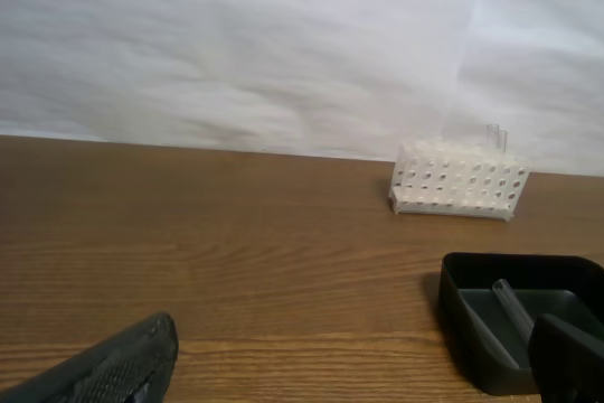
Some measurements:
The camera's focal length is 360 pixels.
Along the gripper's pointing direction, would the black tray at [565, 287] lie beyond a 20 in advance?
no
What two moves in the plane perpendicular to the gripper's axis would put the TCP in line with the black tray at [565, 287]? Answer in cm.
right by 22.1 cm, then down by 18.7 cm
